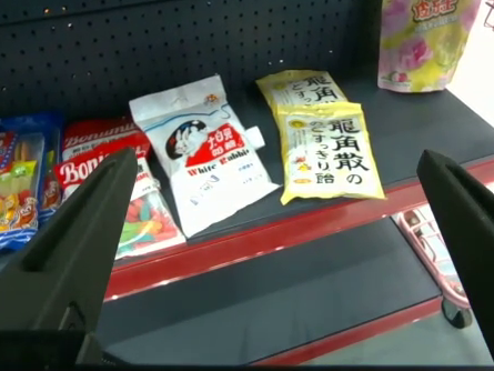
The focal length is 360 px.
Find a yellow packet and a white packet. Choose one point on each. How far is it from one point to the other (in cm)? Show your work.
Yellow packet: pixel (328, 158), depth: about 50.1 cm
White packet: pixel (184, 117), depth: about 51.8 cm
Difference across the image: about 21.0 cm
Depth difference = 51.8 - 50.1 = 1.7 cm
Distance = sqrt(difference across the image^2 + depth difference^2) = sqrt(21.0^2 + 1.7^2) = 21.1 cm
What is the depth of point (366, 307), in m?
0.79
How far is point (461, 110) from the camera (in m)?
0.61
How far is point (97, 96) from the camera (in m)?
0.58
